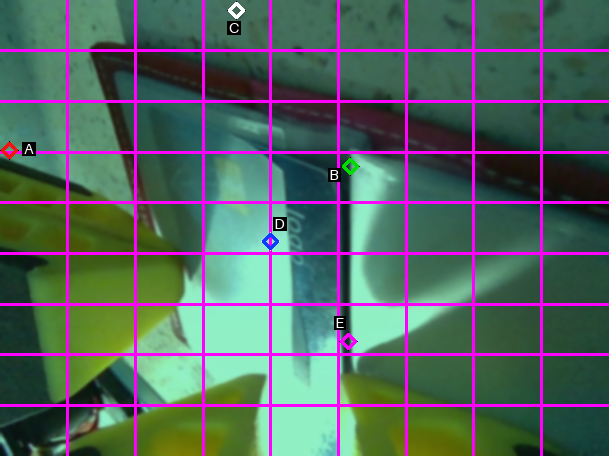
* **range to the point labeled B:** 7.0 centimeters
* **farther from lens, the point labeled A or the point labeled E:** the point labeled A
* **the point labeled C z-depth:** 8.1 centimeters
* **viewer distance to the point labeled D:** 9.2 centimeters
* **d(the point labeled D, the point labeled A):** 25.5 centimeters
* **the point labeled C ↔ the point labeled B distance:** 3.6 centimeters
